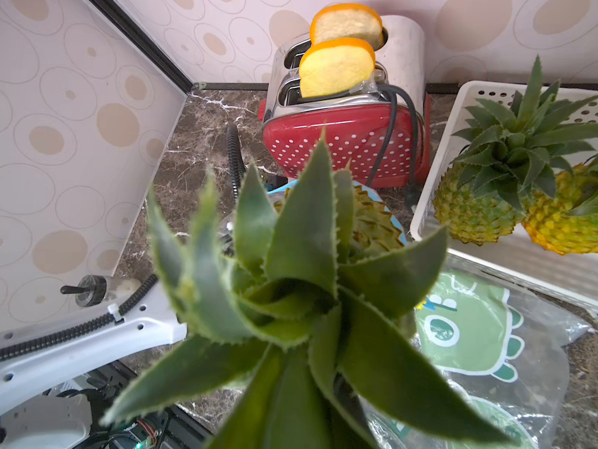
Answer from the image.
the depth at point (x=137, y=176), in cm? 77.4 cm
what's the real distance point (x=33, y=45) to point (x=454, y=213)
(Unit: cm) 85.7 cm
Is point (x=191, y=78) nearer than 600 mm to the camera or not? No
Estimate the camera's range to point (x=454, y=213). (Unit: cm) 33.1 cm
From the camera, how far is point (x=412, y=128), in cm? 31.7 cm
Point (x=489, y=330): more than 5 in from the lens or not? Yes
